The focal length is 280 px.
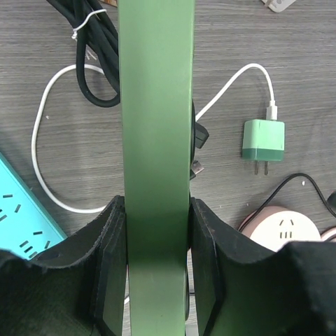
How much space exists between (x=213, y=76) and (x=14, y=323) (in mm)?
306

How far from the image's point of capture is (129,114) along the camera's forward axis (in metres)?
0.107

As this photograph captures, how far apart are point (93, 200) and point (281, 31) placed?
0.958ft

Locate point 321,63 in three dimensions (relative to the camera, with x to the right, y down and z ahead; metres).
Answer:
(0.190, -0.130, 0.340)

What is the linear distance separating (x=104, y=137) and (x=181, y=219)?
0.186 m

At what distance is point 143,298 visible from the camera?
0.133m

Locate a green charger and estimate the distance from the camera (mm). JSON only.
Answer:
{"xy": [262, 140], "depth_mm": 296}

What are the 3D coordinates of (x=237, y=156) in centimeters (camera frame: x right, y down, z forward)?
(8.1, -1.3, 32.0)

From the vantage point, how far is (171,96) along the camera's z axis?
105 millimetres

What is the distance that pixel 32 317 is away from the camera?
4.3 centimetres

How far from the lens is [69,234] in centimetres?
28.0

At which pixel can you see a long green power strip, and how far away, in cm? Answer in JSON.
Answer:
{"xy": [155, 126], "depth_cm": 10.8}

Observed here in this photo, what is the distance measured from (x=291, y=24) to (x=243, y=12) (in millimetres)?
63

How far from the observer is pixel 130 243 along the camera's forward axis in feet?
0.401

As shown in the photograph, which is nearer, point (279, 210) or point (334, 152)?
point (279, 210)

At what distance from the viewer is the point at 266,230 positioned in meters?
0.302

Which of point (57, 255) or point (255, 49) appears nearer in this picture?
point (57, 255)

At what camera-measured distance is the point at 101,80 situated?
0.917 feet

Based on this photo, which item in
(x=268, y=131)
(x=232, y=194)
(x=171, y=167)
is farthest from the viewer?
(x=232, y=194)
